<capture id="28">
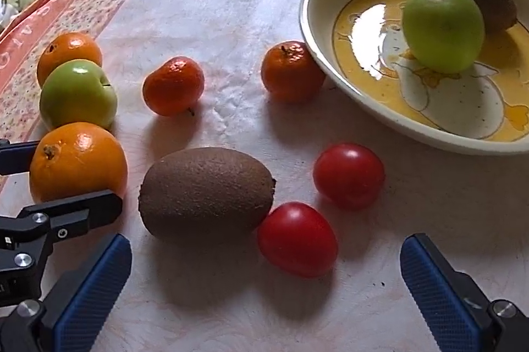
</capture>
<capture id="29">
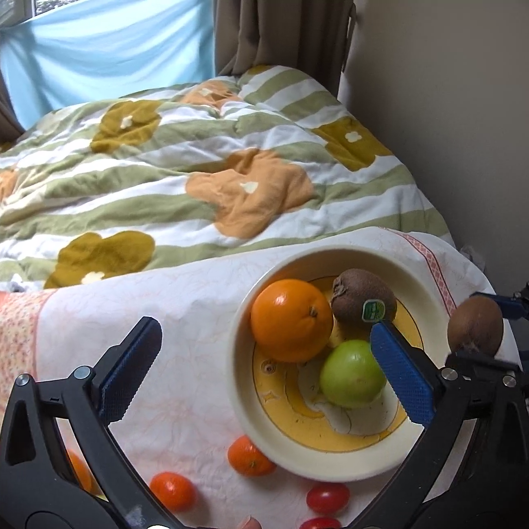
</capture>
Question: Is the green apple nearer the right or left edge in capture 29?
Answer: Right

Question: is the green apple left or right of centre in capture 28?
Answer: Right

